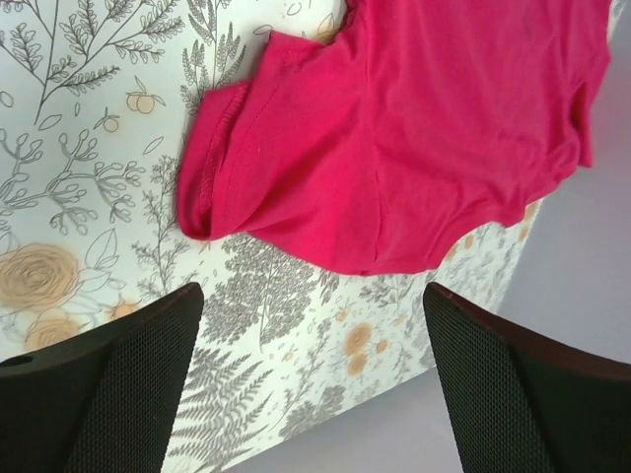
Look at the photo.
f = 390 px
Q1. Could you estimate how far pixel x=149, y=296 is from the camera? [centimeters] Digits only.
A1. 24.6

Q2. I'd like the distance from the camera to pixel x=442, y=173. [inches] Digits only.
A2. 14.9

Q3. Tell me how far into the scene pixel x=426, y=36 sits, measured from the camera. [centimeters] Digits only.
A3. 29.5

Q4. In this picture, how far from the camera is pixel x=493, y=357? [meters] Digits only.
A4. 0.090

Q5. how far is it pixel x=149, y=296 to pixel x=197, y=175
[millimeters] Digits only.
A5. 84

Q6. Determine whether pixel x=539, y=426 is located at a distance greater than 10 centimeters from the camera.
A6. No.

